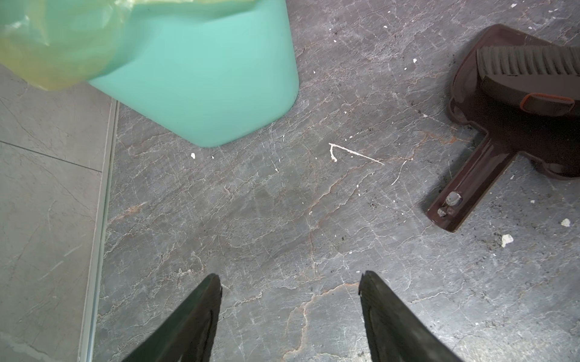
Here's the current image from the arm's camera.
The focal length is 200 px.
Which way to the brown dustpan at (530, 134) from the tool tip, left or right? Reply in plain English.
Horizontally, the brown dustpan at (530, 134) is offset from the gripper to the right.
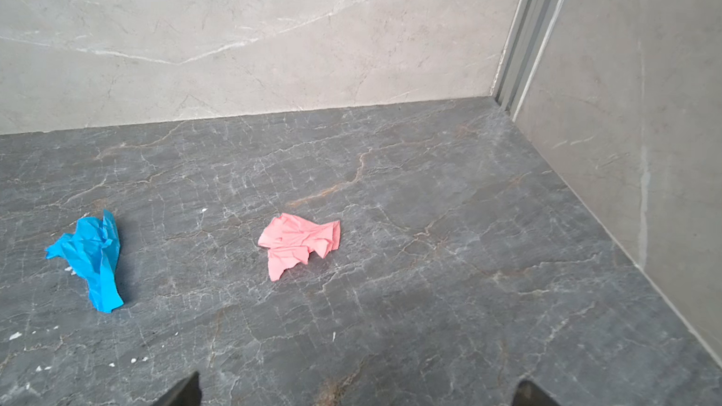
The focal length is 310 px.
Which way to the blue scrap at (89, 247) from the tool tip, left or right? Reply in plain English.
Horizontally, the blue scrap at (89, 247) is offset from the gripper to the left.
